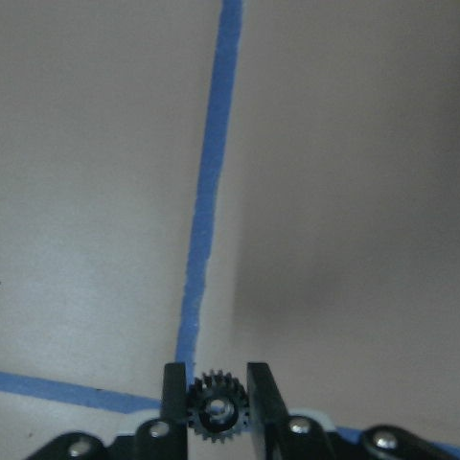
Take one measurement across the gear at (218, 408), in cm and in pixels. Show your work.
Physical span ~ 2.2 cm
Opposite edges: (218, 372), (218, 439)
Span in the image = 439 - 372 = 67 px
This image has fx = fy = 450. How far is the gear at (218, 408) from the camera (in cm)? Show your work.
Depth = focal length * physical span / span in the image = 450 * 2.2 / 67 = 14.8 cm
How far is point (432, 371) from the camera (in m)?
0.198
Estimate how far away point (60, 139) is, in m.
0.203
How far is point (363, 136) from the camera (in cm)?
19.1
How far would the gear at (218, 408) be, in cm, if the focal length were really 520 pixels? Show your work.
Depth = focal length * physical span / span in the image = 520 * 2.2 / 67 = 17.1 cm
